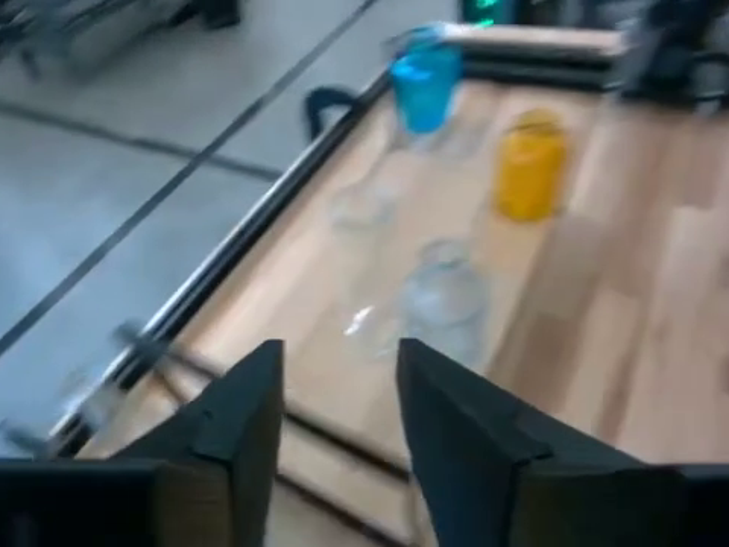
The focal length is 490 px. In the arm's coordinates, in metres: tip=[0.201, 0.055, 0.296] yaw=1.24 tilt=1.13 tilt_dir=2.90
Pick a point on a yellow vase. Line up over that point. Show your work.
Yellow vase: pixel (533, 149)
Spot straight below the gripper: below the picture
Error right in the picture: about 0.167 m
Error up in the picture: about 0.325 m
Picture right, in the arm's axes = (cos(yaw), sin(yaw)) = (cos(1.24), sin(1.24)) = (0.325, 0.946)
Picture up, in the arm's axes = (-sin(yaw), cos(yaw)) = (-0.946, 0.325)
Move = error right * picture right + error up * picture up = 0.167 * (0.325, 0.946) + 0.325 * (-0.946, 0.325) = (-0.253, 0.264) m
Goal = tip + move = (0.201, 0.055) + (-0.253, 0.264) = (-0.052, 0.319) m
Distance to move = sqrt((-0.253)^2 + 0.264^2) = 0.366 m
Lined up already (within 0.02 m)? 0.366 >= 0.02, so no
